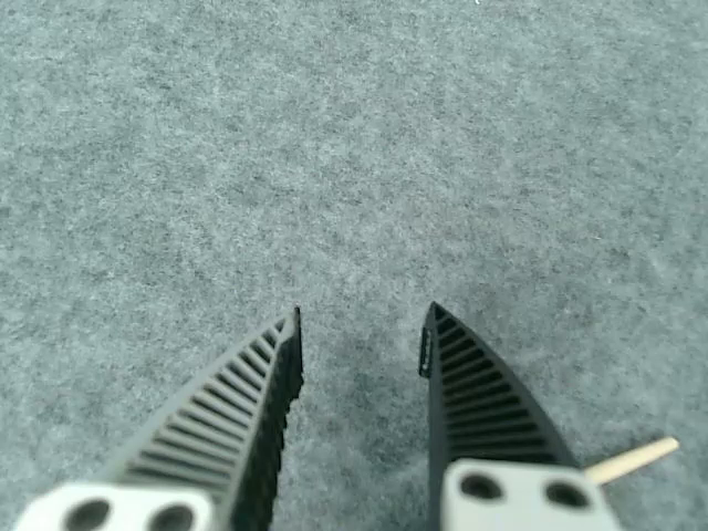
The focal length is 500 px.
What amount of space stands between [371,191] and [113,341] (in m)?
0.10

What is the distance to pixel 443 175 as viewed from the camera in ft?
0.65

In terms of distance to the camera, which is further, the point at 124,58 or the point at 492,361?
the point at 124,58

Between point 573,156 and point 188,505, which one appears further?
point 573,156

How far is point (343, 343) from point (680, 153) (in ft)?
0.54

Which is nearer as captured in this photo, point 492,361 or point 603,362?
point 492,361

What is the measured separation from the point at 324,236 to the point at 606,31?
0.17 metres

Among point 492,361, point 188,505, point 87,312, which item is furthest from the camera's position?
point 87,312

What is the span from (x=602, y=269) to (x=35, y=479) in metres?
0.20

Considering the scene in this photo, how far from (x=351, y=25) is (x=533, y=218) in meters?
0.11

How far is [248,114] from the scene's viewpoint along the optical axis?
0.628ft

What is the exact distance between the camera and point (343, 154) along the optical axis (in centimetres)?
19.3

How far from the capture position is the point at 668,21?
23.5cm

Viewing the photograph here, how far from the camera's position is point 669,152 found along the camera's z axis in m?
0.21

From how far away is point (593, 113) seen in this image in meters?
0.21

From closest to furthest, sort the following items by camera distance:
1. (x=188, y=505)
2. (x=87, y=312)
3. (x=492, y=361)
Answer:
(x=188, y=505)
(x=492, y=361)
(x=87, y=312)

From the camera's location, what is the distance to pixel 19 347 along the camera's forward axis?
6.13 inches

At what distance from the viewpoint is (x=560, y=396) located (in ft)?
0.56

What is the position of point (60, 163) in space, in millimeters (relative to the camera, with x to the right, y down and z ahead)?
(-97, -33, 173)

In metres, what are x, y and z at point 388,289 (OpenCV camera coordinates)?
(0.016, 0.010, 0.177)

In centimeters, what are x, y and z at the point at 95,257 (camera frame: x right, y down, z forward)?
(-8.1, -0.1, 16.4)

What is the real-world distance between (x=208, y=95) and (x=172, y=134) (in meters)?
0.02

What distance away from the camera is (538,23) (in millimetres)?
223
